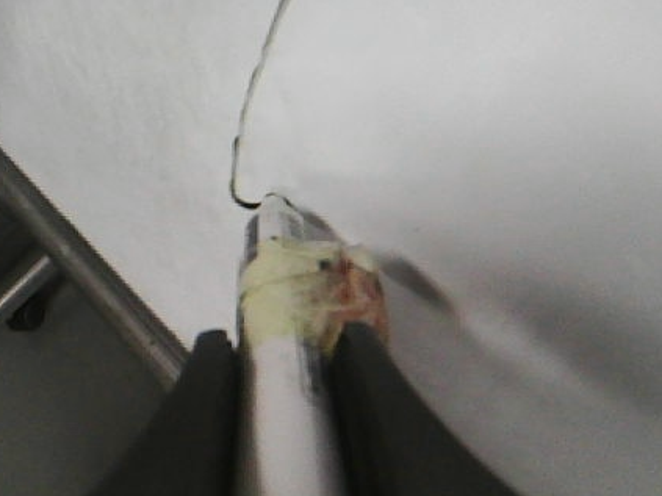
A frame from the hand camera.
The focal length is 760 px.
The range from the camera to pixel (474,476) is 7.9 cm.
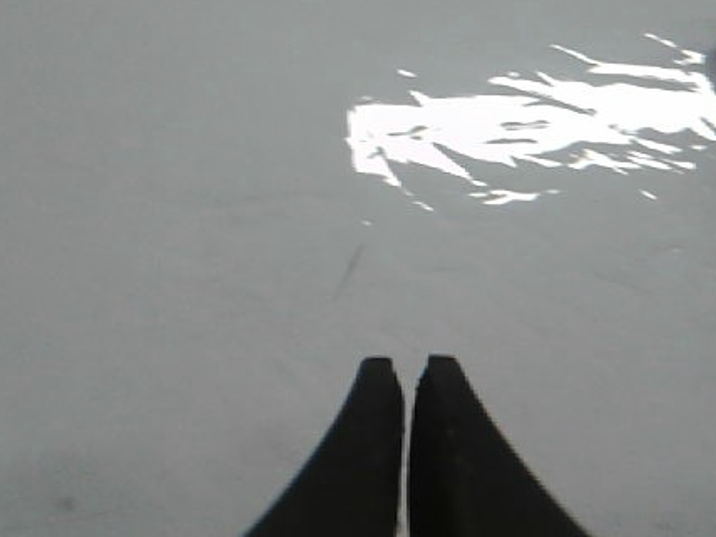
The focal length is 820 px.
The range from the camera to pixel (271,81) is 24.2 cm.
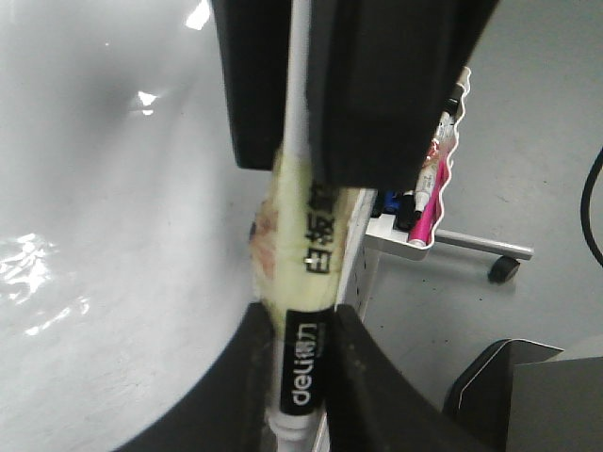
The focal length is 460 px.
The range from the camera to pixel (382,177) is 9.1 cm.
